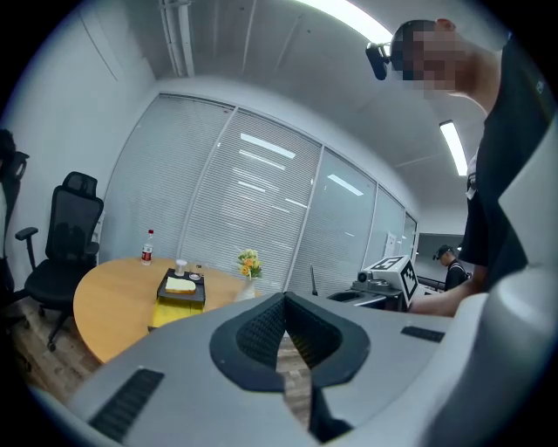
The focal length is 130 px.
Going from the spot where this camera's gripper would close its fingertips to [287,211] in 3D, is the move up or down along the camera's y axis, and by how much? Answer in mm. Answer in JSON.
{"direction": "up", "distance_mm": 173}

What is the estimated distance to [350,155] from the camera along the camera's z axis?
1590 millimetres

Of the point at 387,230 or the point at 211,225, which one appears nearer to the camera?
the point at 211,225

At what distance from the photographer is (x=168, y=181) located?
0.979m

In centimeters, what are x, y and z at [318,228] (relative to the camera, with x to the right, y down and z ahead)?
(41.9, 5.2, 142.0)

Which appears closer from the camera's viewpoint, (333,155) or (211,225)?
(211,225)

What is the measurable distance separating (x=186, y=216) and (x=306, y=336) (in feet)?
4.256

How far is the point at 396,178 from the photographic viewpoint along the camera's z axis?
76.84 inches

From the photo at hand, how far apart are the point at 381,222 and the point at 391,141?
1420 mm

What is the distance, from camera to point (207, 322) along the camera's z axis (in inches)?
2.23

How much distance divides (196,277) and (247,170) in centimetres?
100.0

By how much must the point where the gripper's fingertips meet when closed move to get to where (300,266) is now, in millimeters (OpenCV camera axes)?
(202, 408, 1249)

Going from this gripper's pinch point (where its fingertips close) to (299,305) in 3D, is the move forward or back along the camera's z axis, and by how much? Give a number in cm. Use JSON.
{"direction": "back", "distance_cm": 2.2}

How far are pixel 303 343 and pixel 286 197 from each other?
4.209 feet

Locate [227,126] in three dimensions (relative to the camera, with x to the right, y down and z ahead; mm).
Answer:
(-554, -1008, 1121)

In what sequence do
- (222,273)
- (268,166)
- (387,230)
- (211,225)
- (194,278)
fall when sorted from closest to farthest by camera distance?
(194,278), (222,273), (211,225), (268,166), (387,230)

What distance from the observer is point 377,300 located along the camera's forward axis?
0.143 metres

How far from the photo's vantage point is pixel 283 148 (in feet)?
4.279

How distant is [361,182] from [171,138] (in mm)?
2362

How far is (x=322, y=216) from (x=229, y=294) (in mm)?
1177

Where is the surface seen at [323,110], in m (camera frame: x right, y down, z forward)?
(0.607, -1.595, 1.464)

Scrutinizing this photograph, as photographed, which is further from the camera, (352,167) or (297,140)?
(352,167)

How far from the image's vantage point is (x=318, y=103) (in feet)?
4.660

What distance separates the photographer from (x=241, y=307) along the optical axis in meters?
0.079

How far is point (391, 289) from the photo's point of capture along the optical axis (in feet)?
0.518

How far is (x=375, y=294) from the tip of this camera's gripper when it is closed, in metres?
0.157

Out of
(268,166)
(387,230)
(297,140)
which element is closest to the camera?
(268,166)
